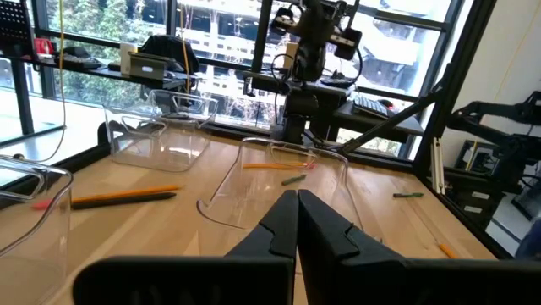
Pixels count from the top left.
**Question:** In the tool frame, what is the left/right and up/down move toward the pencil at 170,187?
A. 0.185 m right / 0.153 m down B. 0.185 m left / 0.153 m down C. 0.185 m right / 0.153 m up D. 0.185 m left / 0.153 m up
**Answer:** B

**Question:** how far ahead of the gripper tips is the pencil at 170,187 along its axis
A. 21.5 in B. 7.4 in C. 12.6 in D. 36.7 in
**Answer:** C

